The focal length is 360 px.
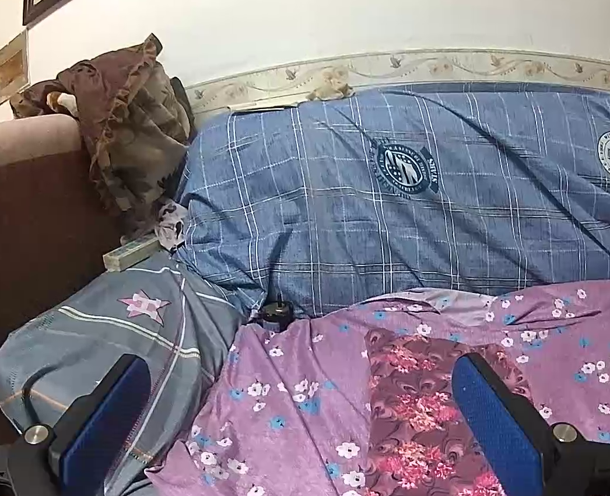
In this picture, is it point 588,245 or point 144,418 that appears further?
point 588,245

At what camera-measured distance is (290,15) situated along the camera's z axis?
878 mm

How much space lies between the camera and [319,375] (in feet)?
1.629

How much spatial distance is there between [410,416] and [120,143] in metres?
0.746

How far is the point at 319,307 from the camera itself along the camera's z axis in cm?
72.8

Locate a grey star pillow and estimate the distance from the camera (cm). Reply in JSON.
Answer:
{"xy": [109, 337], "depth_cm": 49.3}

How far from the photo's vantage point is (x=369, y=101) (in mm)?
744

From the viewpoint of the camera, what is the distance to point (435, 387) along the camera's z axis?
40.2cm

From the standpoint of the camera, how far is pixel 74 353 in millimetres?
431

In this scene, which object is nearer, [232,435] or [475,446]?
[475,446]

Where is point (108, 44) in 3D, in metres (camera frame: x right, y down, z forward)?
(-0.693, -0.722, 0.983)

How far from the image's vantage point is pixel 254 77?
0.945 metres

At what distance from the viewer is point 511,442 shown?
0.069 m

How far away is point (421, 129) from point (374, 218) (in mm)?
213

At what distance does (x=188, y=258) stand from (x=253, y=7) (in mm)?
751

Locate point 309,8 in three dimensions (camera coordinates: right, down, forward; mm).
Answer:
(16, -683, 862)

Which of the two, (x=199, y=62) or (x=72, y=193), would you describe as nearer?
(x=72, y=193)

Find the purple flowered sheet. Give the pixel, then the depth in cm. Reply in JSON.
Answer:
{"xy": [295, 430], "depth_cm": 41.3}

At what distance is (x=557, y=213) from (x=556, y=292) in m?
0.162
